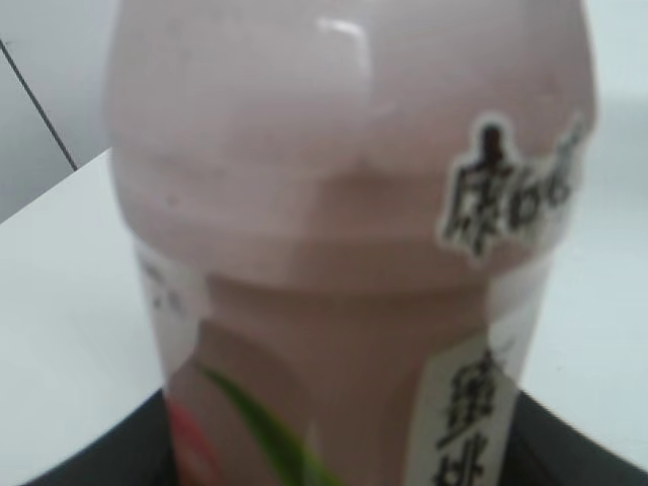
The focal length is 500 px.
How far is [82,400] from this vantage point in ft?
0.764

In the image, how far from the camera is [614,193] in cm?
28.1

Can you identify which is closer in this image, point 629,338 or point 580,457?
point 580,457

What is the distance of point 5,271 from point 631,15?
1.751 feet

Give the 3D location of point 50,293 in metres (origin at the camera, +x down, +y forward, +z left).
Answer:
(0.040, 0.300, 0.163)

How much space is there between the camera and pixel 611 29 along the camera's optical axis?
428mm

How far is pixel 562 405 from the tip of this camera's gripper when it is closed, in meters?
0.125

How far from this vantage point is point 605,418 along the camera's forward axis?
0.619 ft

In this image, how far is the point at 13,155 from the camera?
469 mm

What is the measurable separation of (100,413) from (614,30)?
0.471 meters

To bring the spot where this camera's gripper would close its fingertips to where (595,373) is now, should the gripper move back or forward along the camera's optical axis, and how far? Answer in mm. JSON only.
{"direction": "forward", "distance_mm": 84}

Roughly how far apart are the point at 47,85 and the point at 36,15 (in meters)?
0.062

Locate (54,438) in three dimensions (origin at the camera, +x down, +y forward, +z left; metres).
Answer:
(0.092, 0.218, 0.117)

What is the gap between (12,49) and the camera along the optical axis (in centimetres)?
44.8

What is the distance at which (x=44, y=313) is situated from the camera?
0.286 metres

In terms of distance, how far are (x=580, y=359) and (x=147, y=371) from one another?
19.6 centimetres

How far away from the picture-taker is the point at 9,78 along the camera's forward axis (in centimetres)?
45.0

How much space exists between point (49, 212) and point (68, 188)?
30 mm

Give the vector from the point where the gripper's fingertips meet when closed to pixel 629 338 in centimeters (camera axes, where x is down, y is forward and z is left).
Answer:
(1.2, 9.2, -12.6)

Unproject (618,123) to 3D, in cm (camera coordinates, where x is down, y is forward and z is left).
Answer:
(-6.8, 32.9, -19.2)

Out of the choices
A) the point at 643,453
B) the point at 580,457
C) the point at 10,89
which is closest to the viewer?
the point at 580,457

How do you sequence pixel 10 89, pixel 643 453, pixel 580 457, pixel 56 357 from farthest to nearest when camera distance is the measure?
pixel 10 89 → pixel 56 357 → pixel 643 453 → pixel 580 457

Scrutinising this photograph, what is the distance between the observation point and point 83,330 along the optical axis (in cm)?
27.0

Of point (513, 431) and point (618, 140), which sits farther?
point (618, 140)

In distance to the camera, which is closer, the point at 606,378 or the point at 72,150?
the point at 606,378

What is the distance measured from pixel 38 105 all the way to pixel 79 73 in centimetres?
5.0

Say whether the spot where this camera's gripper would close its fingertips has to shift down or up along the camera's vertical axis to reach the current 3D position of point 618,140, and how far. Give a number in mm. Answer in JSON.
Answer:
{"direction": "up", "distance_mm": 89}
